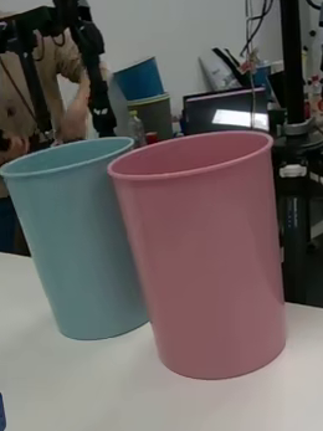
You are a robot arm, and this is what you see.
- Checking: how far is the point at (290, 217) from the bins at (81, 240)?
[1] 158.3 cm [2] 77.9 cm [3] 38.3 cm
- [3]
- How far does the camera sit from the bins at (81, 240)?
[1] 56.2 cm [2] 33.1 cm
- [1]
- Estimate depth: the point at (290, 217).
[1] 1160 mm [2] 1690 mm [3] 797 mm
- [3]
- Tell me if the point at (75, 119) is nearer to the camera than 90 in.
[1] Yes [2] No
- [1]
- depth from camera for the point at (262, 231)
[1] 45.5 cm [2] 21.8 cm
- [1]
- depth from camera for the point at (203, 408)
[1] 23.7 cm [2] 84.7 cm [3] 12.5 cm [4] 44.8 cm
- [4]
